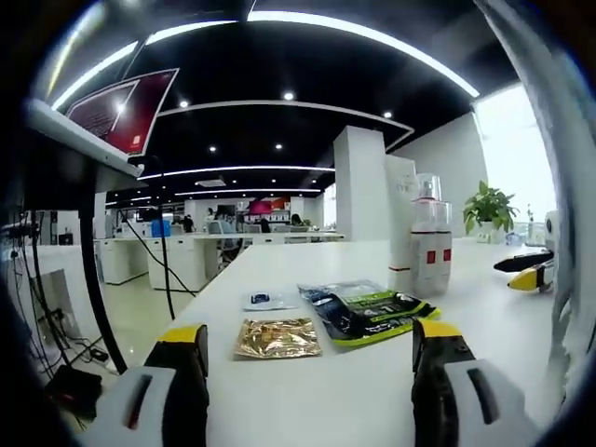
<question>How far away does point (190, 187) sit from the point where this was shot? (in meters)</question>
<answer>4.671 meters or so.</answer>
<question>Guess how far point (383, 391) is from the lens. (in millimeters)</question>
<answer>The depth is 70 millimeters.</answer>
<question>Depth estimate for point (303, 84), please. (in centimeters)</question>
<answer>Around 196.5 centimeters.</answer>
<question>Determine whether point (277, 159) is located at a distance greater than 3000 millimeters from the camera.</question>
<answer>yes</answer>
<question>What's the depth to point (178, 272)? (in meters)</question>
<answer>Point (178, 272) sits about 2.081 meters away.</answer>
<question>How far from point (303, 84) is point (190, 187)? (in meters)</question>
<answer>About 4.235 meters, straight-line.</answer>
